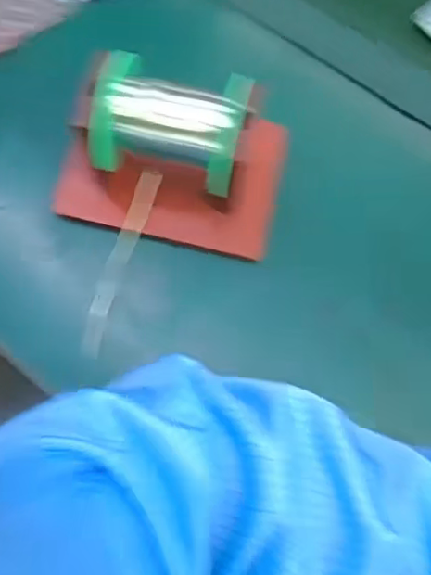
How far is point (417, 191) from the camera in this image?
0.447m

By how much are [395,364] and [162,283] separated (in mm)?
193

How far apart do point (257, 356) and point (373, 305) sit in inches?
4.10

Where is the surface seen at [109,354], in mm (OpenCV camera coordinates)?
(-65, 40, 365)

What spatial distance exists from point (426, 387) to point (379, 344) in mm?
45

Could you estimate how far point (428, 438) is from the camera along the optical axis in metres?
0.435

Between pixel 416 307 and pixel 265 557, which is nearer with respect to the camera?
pixel 265 557

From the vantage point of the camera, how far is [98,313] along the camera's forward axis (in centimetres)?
36.3

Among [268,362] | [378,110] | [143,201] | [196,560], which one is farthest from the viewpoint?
[268,362]

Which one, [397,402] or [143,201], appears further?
[397,402]

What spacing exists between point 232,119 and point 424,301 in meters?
0.227

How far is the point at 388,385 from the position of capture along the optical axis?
461 millimetres

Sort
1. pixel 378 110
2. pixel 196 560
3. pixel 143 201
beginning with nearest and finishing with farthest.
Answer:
pixel 196 560, pixel 143 201, pixel 378 110

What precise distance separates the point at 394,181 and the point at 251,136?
133 mm

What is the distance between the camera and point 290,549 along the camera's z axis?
0.270 metres

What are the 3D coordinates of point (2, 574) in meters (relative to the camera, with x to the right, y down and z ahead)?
(-0.070, 0.093, 0.202)

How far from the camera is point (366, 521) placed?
27.6 cm

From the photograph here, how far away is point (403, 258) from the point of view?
1.506ft

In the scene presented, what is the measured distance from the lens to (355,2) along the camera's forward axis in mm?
449

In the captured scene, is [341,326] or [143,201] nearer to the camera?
[143,201]

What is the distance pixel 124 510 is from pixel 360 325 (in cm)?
28.9

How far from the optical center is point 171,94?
31.2 cm

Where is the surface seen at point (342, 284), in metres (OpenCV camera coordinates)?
(0.102, -0.004, 0.487)
